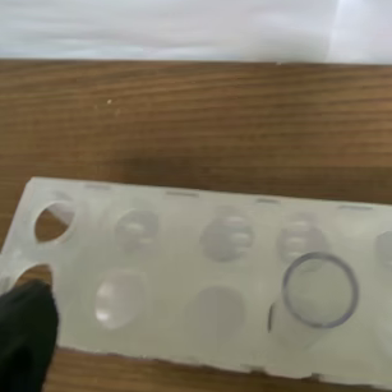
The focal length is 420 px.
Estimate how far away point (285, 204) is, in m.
0.142
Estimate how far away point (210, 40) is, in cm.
27.6
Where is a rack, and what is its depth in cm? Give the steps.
Pixel: (216, 282)
Endpoints: (273, 372), (287, 198)
Apparent size = √((287 − 273)² + (372 − 198)²) = 175 px
Real size ≈ 5.5 cm
Distance = focal length × real size / apparent size = 420 × 5.5 / 175 = 13.2 cm
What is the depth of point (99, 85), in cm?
29.4
